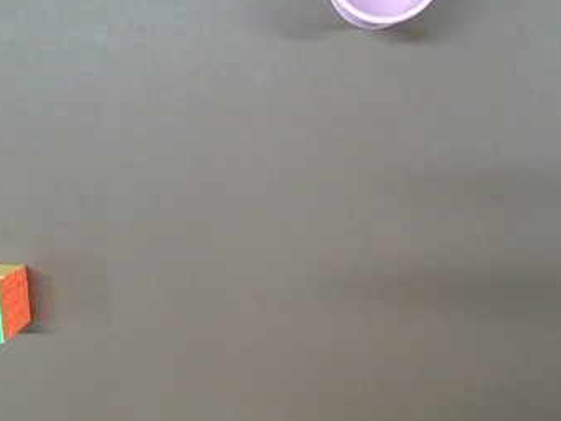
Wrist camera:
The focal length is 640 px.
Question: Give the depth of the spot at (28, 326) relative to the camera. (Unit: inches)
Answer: It's 25.5 inches away.

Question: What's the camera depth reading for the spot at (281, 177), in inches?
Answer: Looks like 23.7 inches.

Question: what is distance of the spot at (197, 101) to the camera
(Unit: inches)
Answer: Roughly 23.4 inches from the viewpoint.

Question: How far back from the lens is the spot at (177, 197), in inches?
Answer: Maybe 24.1 inches.

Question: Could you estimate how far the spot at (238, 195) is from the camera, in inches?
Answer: Somewhere near 23.9 inches.

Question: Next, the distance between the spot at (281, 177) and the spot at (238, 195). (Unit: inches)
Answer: Just about 1.7 inches.

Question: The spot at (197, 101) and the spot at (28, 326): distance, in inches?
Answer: My estimate is 11.3 inches.

